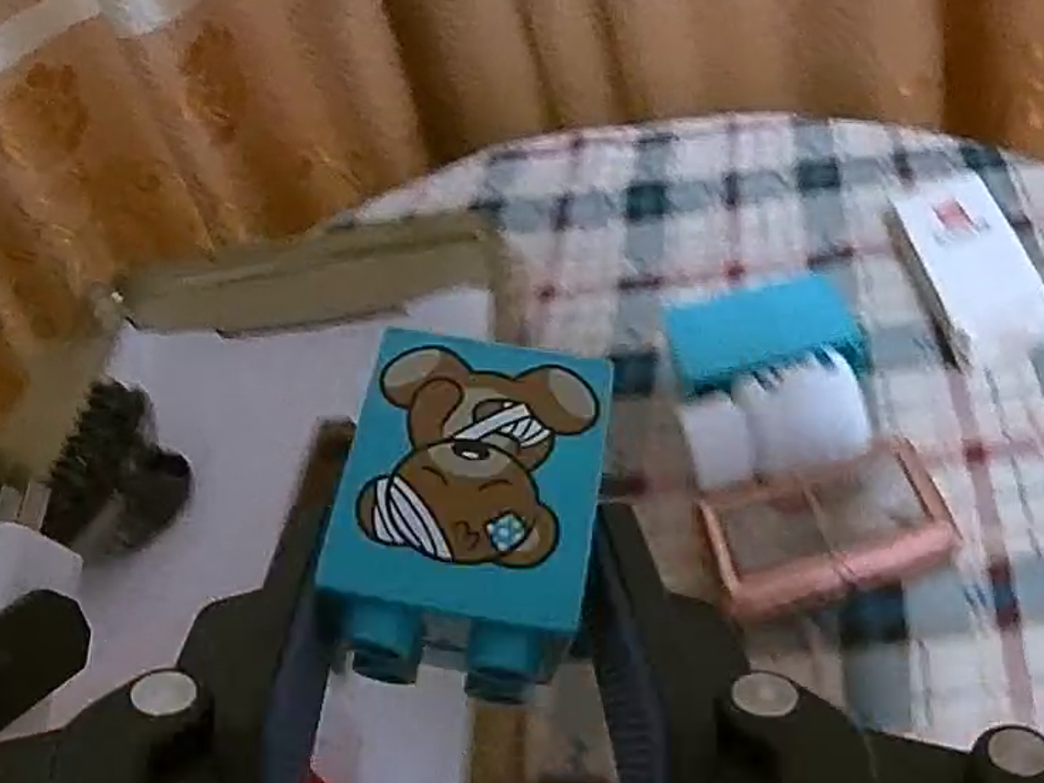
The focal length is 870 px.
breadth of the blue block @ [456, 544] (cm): 3.1
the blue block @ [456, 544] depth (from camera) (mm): 99
